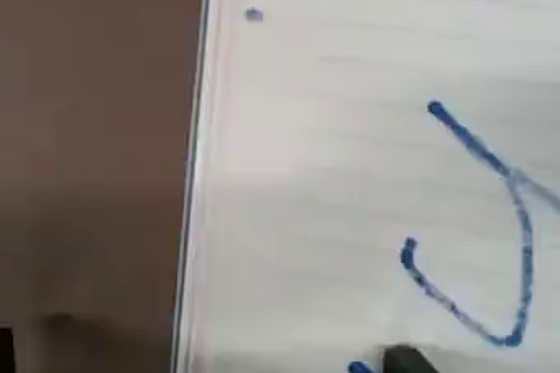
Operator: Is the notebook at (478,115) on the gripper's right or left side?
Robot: right
